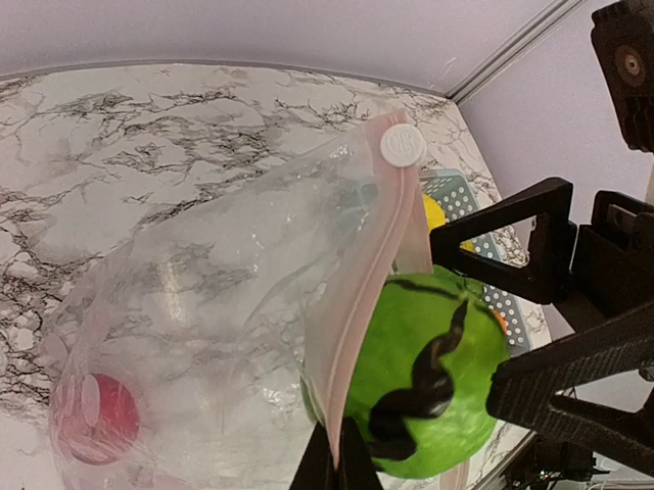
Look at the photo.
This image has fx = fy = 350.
| depth to pixel 260,329 | 12.9 in |
| measured depth of pixel 296,177 | 16.4 in |
| farther-by pixel 68,405 vs pixel 530,260 | 2.6 in |
| further back: pixel 243,233 or pixel 199,49 | pixel 199,49 |
| camera range to pixel 131,393 | 10.0 in |
| est. distance pixel 199,49 to pixel 68,405 | 19.0 in |
| dist pixel 260,329 to pixel 131,393 | 5.5 in |
| pixel 296,177 to pixel 530,260 straight line | 12.3 in |
